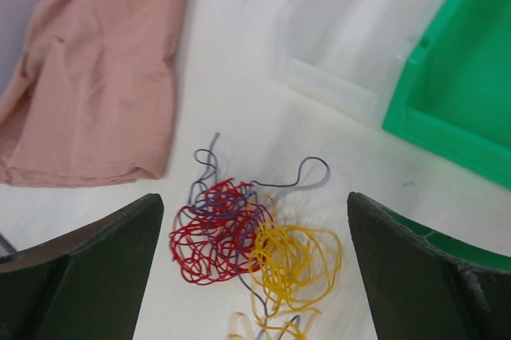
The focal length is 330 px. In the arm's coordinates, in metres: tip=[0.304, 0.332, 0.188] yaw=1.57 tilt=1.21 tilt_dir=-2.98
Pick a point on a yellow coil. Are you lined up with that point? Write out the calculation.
Yellow coil: at (292, 259)
Where the gripper would land, going straight down: (328, 229)
Gap right in the picture: about -0.036 m
Gap up in the picture: about -0.028 m
Picture right, in the arm's axes = (cos(yaw), sin(yaw)) = (cos(1.57), sin(1.57)) = (0.001, 1.000)
Picture up, in the arm's axes = (-sin(yaw), cos(yaw)) = (-1.000, 0.001)
Move = gap right * picture right + gap up * picture up = -0.036 * (0.001, 1.000) + (-0.028) * (-1.000, 0.001) = (0.028, -0.036) m
Target = tip + move = (0.304, 0.332) + (0.028, -0.036) = (0.332, 0.296) m
Distance to move = sqrt(0.028^2 + (-0.036)^2) = 0.046 m
Lined up (within 0.02 m)? 0.046 >= 0.02, so no
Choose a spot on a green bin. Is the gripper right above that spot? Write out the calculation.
Green bin: at (495, 78)
Where the gripper would land, going straight down: (328, 229)
Gap right in the picture: about 0.153 m
Gap up in the picture: about 0.122 m
Picture right, in the arm's axes = (cos(yaw), sin(yaw)) = (cos(1.57), sin(1.57)) = (0.001, 1.000)
Picture up, in the arm's axes = (-sin(yaw), cos(yaw)) = (-1.000, 0.001)
Move = gap right * picture right + gap up * picture up = 0.153 * (0.001, 1.000) + 0.122 * (-1.000, 0.001) = (-0.122, 0.153) m
Target = tip + move = (0.304, 0.332) + (-0.122, 0.153) = (0.182, 0.485) m
Distance to move = sqrt((-0.122)^2 + 0.153^2) = 0.196 m
Lined up (within 0.02 m)? 0.196 >= 0.02, so no
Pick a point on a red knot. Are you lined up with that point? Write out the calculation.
Red knot: at (205, 240)
Where the gripper would land, going straight down: (328, 229)
Gap right in the picture: about -0.130 m
Gap up in the picture: about -0.009 m
Picture right, in the arm's axes = (cos(yaw), sin(yaw)) = (cos(1.57), sin(1.57)) = (0.001, 1.000)
Picture up, in the arm's axes = (-sin(yaw), cos(yaw)) = (-1.000, 0.001)
Move = gap right * picture right + gap up * picture up = -0.130 * (0.001, 1.000) + (-0.009) * (-1.000, 0.001) = (0.009, -0.130) m
Target = tip + move = (0.304, 0.332) + (0.009, -0.130) = (0.313, 0.202) m
Distance to move = sqrt(0.009^2 + (-0.130)^2) = 0.130 m
Lined up (within 0.02 m)? 0.130 >= 0.02, so no
